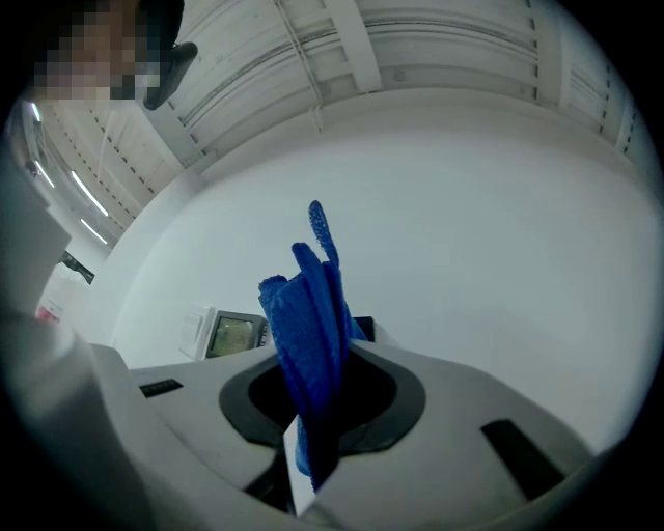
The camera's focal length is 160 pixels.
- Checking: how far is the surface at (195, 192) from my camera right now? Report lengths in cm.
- About 117.2 cm.
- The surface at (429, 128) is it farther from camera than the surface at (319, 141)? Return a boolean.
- False
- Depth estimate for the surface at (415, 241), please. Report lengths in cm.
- About 17.3 cm.
